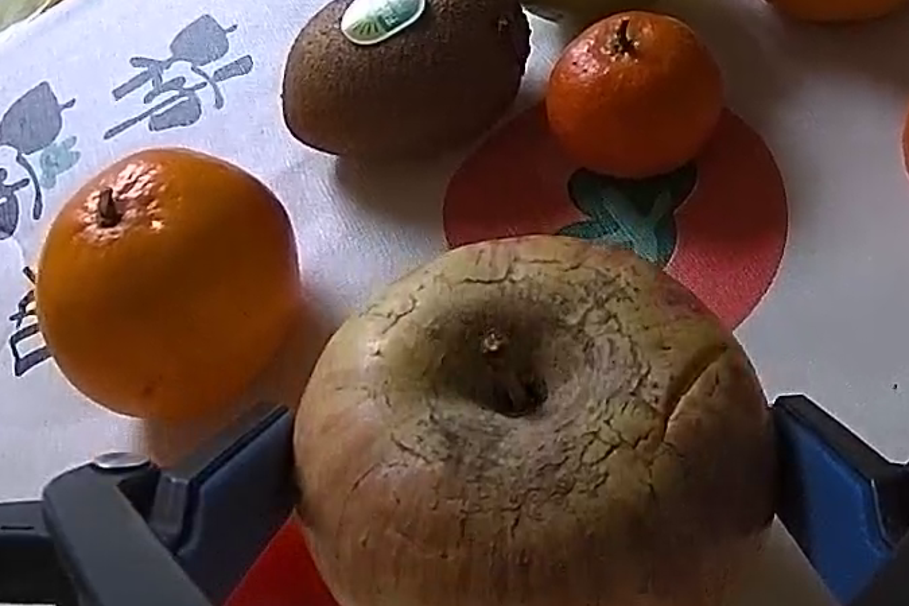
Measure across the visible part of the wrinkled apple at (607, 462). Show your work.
True size: about 6.4 cm
Edges: (298, 483), (774, 451)
Size in pixels = sqrt((774 - 298)^2 + (483 - 451)^2) = 477 px
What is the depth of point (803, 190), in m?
0.218
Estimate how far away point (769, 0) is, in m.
0.240
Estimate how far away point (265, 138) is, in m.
0.276
